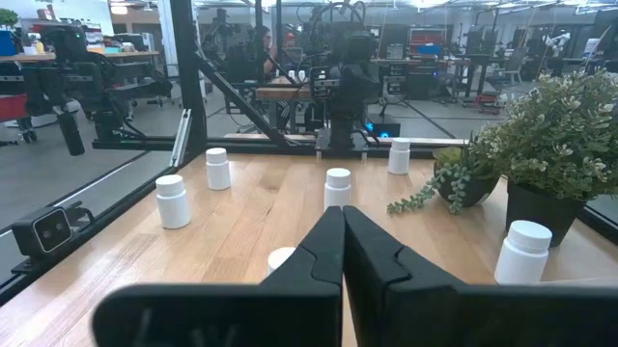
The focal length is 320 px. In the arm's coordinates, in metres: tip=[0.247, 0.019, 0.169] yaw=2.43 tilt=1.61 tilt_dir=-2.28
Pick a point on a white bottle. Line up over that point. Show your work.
White bottle: pixel (524, 253)
Where the gripper would land: below the image
Gap right in the image ≈ 0.210 m
Gap up in the image ≈ 0.179 m
Image right, in the arm's axes = (cos(yaw), sin(yaw)) = (cos(2.43), sin(2.43)) = (-0.757, 0.653)
Image up, in the arm's axes = (-sin(yaw), cos(yaw)) = (-0.653, -0.757)
Move = gap right * image right + gap up * image up = 0.210 * (-0.757, 0.653) + 0.179 * (-0.653, -0.757) = (-0.276, 0.002) m
New position = tip + move = (0.247, 0.019) + (-0.276, 0.002) = (-0.029, 0.021) m
Length of the move = sqrt((-0.276)^2 + 0.002^2) = 0.276 m
Lined up to begin with (within 0.02 m)? 0.276 >= 0.02, so no
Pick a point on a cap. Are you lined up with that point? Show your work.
Cap: pixel (528, 234)
Where the gripper would land: below the image
Gap right in the image ≈ 0.212 m
Gap up in the image ≈ 0.183 m
Image right, in the arm's axes = (cos(yaw), sin(yaw)) = (cos(2.43), sin(2.43)) = (-0.757, 0.653)
Image up, in the arm's axes = (-sin(yaw), cos(yaw)) = (-0.653, -0.757)
Move = gap right * image right + gap up * image up = 0.212 * (-0.757, 0.653) + 0.183 * (-0.653, -0.757) = (-0.280, 0.000) m
New position = tip + move = (0.247, 0.019) + (-0.280, 0.000) = (-0.033, 0.019) m
Length of the move = sqrt((-0.280)^2 + 0.000^2) = 0.280 m
Lined up (within 0.02 m)? 0.280 >= 0.02, so no
